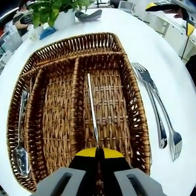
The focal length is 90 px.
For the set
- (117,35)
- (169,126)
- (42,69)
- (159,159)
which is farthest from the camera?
(117,35)

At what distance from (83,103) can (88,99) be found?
1.1 centimetres

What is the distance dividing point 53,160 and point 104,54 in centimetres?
21.2

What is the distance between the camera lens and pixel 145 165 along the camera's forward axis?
6.6 centimetres

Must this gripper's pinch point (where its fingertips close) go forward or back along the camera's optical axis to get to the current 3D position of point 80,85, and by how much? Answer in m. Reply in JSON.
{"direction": "forward", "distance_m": 0.022}

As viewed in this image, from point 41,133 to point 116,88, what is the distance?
0.16 m

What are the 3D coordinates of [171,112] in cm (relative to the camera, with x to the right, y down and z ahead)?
(15.7, 2.8, 13.3)

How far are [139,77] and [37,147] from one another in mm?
246

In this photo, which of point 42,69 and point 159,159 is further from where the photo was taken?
point 42,69

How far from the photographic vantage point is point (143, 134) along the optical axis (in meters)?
0.08

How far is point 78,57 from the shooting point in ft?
0.47

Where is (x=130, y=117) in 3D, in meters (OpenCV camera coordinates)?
(0.049, 0.029, 0.119)

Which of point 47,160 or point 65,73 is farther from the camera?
point 65,73

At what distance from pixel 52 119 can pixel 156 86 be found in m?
0.23

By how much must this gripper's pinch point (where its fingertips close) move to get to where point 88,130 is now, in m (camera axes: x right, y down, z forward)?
(-0.016, -0.011, 0.009)

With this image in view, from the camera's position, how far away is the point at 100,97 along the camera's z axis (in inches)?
5.87

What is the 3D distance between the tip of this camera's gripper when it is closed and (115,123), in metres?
0.04

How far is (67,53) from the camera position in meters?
0.21

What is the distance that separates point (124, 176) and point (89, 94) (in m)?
0.13

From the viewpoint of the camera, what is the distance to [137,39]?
0.804 feet

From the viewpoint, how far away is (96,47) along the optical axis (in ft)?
0.69

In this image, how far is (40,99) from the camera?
146mm

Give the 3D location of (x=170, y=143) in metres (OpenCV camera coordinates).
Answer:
(0.145, 0.088, 0.108)

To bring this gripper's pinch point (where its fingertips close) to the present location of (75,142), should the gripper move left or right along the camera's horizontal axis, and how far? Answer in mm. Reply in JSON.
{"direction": "left", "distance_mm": 28}

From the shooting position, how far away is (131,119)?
0.385 feet

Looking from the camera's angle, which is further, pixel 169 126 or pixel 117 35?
pixel 117 35

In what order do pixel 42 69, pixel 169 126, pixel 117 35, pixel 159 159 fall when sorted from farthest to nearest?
pixel 117 35 → pixel 42 69 → pixel 169 126 → pixel 159 159
